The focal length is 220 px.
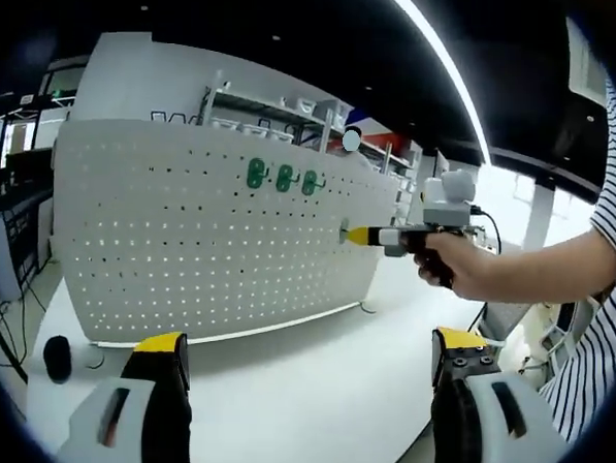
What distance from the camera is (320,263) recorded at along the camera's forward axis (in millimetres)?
459

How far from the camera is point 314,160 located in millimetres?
368

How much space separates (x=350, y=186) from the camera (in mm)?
439

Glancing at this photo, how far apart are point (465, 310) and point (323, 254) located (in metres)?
0.658

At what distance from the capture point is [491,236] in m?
3.645

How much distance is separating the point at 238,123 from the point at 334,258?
6.831ft

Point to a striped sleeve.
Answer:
(615, 199)

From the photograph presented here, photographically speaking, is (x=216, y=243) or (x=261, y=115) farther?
(x=261, y=115)

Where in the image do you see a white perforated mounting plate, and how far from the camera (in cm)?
(203, 237), 29.9 cm

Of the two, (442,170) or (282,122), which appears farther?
(282,122)

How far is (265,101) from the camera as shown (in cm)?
210.5

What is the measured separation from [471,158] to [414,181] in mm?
1905

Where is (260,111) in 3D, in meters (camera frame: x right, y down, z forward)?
(-0.598, -1.514, 2.416)

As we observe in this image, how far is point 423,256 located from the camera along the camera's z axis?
0.262 metres

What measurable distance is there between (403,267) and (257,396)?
37.26 inches

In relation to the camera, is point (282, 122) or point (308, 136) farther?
point (308, 136)

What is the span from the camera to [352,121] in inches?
147.48

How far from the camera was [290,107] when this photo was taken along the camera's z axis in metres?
2.524

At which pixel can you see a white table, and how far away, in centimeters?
(287, 391), 29.1 centimeters

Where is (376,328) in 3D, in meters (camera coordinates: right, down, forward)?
(0.176, 0.250, 0.509)
